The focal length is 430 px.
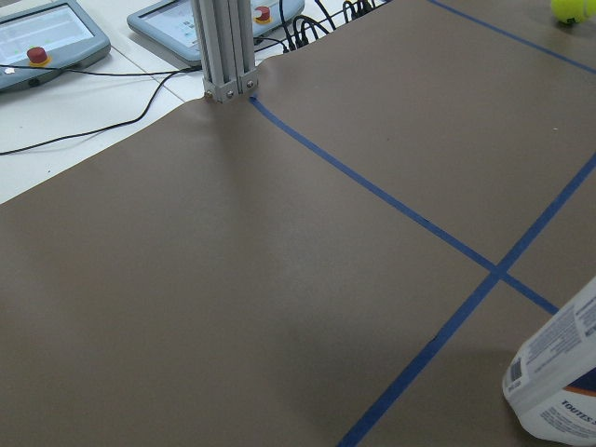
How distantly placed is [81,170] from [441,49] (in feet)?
1.691

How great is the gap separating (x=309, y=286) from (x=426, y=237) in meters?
0.129

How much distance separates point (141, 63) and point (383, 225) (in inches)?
23.40

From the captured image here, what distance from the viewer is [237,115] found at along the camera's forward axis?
0.536 meters

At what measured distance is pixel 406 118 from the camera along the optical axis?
0.536m

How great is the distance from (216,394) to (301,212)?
0.632 ft

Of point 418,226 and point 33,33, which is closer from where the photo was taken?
point 418,226

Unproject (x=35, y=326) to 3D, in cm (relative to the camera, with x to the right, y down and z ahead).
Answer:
(-22.2, 8.6, 36.5)

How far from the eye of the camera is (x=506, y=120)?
53.6cm

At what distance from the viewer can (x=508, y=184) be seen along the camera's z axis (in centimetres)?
46.8

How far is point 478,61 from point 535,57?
0.288 feet

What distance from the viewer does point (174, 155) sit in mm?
493

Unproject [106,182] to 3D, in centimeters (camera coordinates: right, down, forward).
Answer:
(-20.7, -4.7, 46.7)

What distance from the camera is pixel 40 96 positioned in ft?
2.402

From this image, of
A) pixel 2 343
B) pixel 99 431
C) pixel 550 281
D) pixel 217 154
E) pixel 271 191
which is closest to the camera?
pixel 99 431

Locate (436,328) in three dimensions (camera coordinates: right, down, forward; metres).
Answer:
(0.117, 0.087, 0.367)

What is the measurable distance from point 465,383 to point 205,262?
0.804 ft

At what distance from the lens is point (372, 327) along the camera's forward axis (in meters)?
0.367

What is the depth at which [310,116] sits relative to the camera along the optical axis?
21.14 inches

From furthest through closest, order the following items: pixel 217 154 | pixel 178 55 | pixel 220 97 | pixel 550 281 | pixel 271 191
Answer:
pixel 178 55 → pixel 220 97 → pixel 217 154 → pixel 271 191 → pixel 550 281

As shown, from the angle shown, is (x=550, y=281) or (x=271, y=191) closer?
(x=550, y=281)

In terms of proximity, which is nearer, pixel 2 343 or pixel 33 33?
pixel 2 343

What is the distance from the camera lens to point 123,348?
13.95 inches
